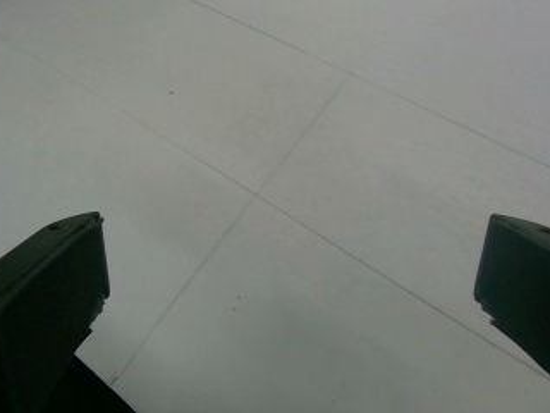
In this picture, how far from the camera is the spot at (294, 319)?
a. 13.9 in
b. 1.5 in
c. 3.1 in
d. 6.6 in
d. 6.6 in
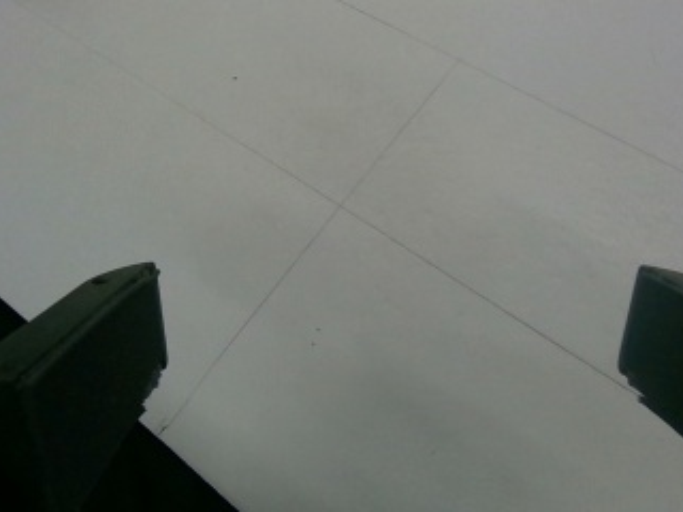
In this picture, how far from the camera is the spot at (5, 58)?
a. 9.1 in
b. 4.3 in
a. 9.1 in
